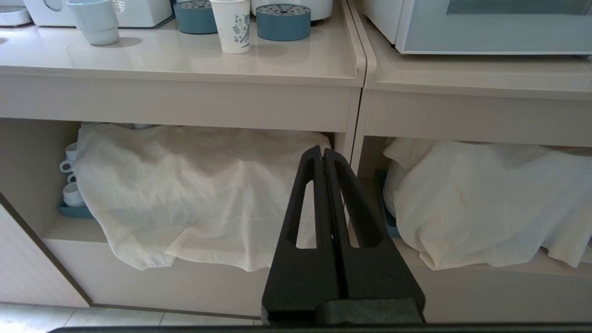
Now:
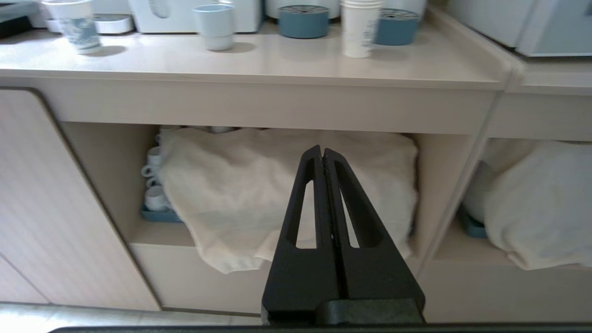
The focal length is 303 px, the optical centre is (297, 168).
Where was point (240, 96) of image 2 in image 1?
[106, 92]
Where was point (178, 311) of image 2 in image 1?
[110, 307]
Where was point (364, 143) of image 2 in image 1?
[279, 140]
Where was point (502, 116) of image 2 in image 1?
[370, 114]
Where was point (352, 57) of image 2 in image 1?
[228, 52]
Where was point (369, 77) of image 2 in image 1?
[226, 73]
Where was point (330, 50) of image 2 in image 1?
[213, 46]
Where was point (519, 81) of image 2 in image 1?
[374, 78]
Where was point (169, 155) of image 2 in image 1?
[85, 151]
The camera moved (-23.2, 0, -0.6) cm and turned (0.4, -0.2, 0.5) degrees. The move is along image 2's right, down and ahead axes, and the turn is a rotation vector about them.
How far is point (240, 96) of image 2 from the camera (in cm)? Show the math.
Same point in image 1: (106, 92)
Lens distortion: small
Corrected for the turn = (106, 92) rotated by (-0.4, 0.2, -0.5) degrees = (107, 96)
Parallax in x = 107 - 240 = -133 px
Pixels from centre = 107 - 297 = -190 px
Depth = (focal length × move right - pixels from centre × move ahead) / parallax = (303 × (-23.2) - (-190) × (-0.6)) / (-133) = (-7029.6 - 114) / (-133) = -7143.6 / (-133) = 53.7 cm
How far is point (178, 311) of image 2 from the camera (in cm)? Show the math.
Same point in image 1: (110, 307)
Lens distortion: small
Corrected for the turn = (110, 307) rotated by (-0.4, 0.2, -0.5) degrees = (112, 311)
Parallax in x = 112 - 178 = -66 px
Pixels from centre = 112 - 297 = -185 px
Depth = (focal length × move right - pixels from centre × move ahead) / parallax = (303 × (-23.2) - (-185) × (-0.6)) / (-66) = (-7029.6 - 111) / (-66) = -7140.6 / (-66) = 108.2 cm
